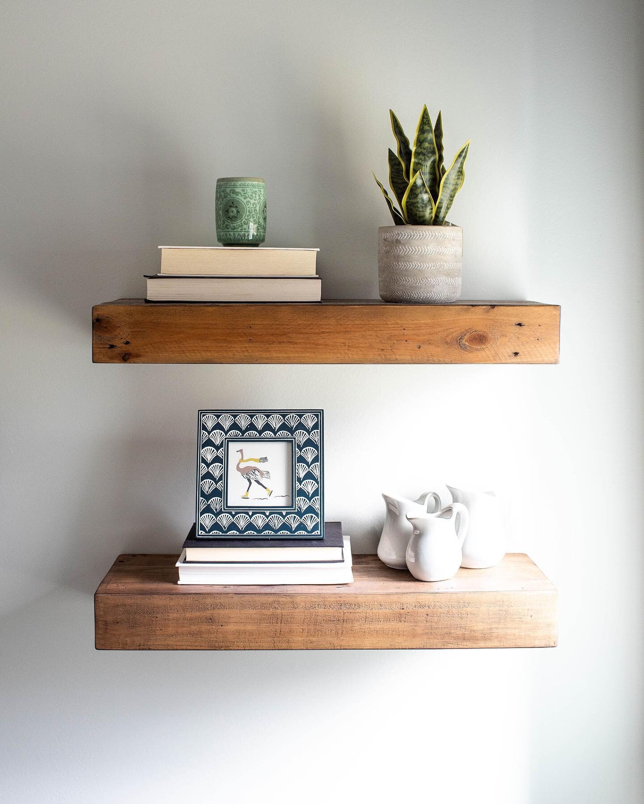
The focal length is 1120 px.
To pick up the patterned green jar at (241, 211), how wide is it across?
0.07 m
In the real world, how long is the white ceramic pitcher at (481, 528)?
0.11 m
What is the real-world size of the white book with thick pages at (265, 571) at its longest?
0.24 m
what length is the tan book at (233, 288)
0.23 m
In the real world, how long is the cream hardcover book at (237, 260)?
0.21 m
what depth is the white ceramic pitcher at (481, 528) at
1.62 m
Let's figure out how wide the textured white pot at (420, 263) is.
0.11 m
